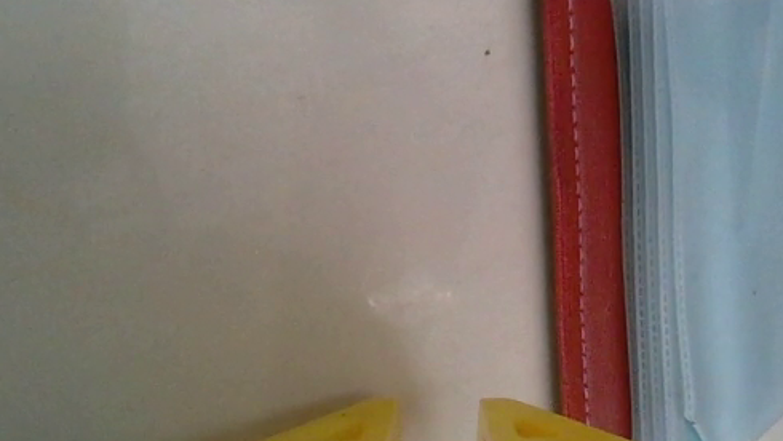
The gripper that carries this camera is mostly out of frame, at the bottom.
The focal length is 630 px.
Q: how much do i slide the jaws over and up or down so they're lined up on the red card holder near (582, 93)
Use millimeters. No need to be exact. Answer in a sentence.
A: To face the red card holder near (582, 93) head-on, the hand should translate 23 mm right and 43 mm up.
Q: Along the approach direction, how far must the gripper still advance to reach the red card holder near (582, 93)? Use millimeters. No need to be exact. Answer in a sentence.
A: Ignoring sideways offset, the red card holder near (582, 93) is ahead of the fingertips along the approach axis by 29 mm.
